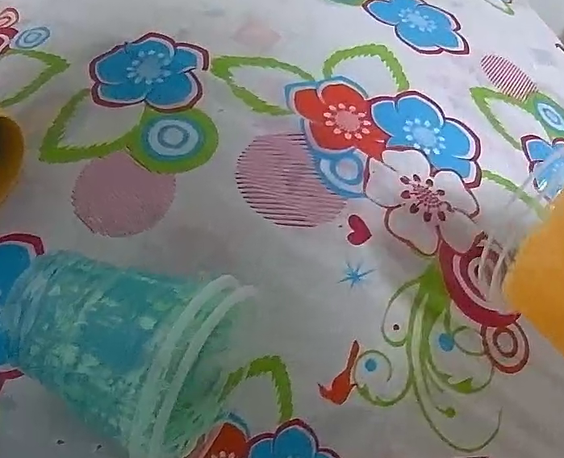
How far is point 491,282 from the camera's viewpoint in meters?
0.251

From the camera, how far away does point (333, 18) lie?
14.13 inches

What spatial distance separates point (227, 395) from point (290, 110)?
173 mm

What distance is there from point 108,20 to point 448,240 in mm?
276

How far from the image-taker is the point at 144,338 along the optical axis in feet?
0.459

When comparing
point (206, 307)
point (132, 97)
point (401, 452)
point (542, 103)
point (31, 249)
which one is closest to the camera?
point (206, 307)

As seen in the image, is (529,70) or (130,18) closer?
(130,18)

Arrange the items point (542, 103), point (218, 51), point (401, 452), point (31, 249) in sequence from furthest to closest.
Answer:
point (542, 103) > point (218, 51) > point (31, 249) > point (401, 452)

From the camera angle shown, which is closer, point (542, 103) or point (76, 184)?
point (76, 184)

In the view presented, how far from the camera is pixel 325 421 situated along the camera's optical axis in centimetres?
19.9

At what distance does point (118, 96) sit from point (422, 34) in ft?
0.776

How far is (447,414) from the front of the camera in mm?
209

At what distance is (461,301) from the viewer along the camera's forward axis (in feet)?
0.791

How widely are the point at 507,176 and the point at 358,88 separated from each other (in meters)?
0.109

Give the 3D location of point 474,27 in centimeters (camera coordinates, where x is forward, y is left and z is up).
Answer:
(39.5, -17.0, 18.8)

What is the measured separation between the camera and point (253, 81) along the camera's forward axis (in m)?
0.305

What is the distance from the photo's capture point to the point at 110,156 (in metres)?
0.259

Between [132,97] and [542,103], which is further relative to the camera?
[542,103]

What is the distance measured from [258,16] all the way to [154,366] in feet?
0.961

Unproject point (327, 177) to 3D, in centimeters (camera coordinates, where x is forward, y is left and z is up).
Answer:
(26.9, -2.5, 2.8)

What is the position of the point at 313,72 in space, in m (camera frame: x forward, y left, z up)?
(0.318, -0.022, 0.105)

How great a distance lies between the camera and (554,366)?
231 millimetres

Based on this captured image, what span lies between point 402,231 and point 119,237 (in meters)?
0.143
